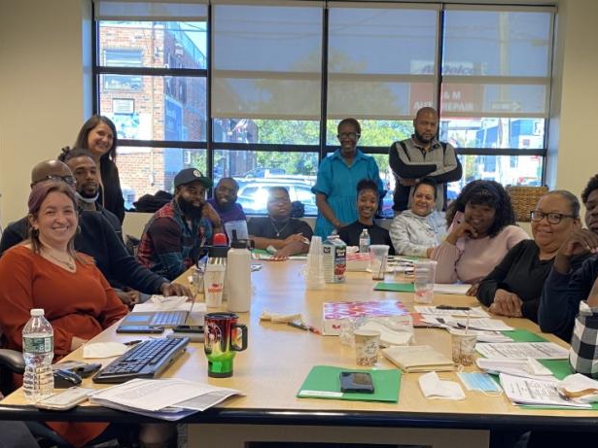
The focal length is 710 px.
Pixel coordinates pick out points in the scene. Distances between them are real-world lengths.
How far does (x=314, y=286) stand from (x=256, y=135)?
3884 millimetres

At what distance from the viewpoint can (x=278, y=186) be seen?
6.85 metres

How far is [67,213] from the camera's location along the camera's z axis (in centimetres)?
254

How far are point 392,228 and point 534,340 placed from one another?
277 centimetres

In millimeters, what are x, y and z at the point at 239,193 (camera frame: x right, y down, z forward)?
(-569, -284, 6888)

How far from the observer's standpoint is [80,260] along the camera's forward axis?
266cm

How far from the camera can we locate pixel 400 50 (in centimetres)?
682

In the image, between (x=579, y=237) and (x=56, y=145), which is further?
(x=56, y=145)

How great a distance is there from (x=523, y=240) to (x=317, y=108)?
4.07 m

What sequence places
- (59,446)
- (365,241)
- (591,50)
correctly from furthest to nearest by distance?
(591,50) → (365,241) → (59,446)

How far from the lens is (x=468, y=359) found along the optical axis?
1899 mm

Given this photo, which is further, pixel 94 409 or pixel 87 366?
pixel 87 366

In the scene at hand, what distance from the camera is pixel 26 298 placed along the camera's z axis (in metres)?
2.40

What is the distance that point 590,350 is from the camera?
5.94 ft

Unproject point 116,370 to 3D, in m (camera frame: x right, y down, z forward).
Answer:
(-0.45, 0.36, 1.72)

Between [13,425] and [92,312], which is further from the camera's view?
[92,312]

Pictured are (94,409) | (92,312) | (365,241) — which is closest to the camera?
(94,409)

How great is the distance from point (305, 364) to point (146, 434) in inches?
25.6

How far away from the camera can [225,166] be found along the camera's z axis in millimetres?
6895

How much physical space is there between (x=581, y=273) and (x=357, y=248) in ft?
7.60

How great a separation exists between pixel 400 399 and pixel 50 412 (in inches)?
30.3

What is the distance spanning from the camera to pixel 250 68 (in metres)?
6.82

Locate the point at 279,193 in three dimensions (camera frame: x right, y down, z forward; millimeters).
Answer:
(-166, -255, 6178)
